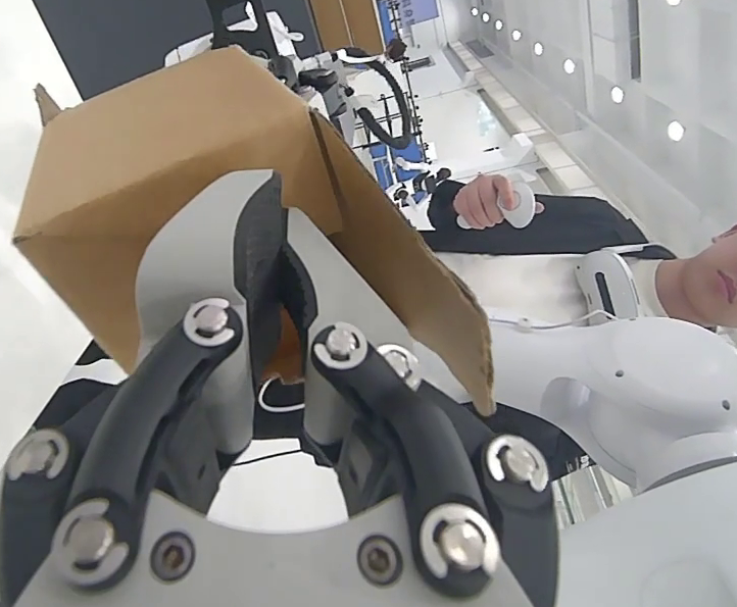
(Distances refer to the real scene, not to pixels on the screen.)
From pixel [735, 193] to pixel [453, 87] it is 3.54 meters.
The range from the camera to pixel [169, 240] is 0.09 meters.
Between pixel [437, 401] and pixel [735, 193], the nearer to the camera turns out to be pixel [437, 401].
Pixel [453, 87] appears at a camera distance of 6.85 meters.
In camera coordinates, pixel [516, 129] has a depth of 6.88 meters.
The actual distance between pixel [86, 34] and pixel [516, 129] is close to 6.78 meters.
